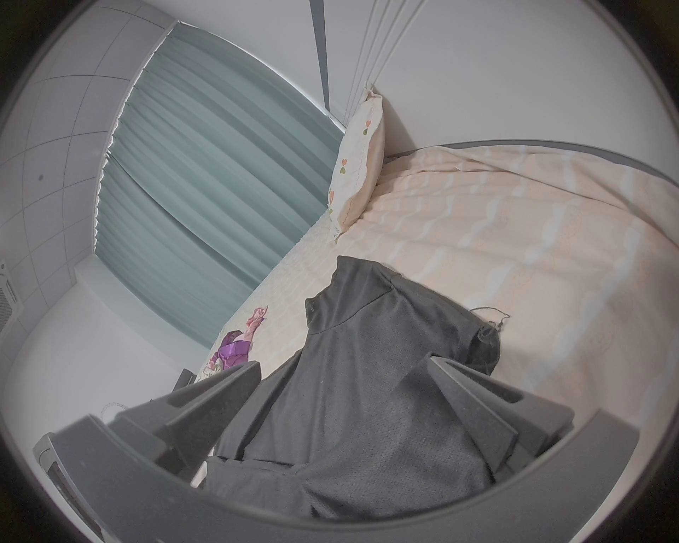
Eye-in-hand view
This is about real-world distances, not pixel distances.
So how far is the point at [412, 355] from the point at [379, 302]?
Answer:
3.4 inches
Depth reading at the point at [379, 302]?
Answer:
9.0 inches
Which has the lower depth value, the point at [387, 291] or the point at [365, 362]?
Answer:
the point at [365, 362]
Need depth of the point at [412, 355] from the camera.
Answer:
5.9 inches
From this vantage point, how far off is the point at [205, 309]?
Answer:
74.3 inches
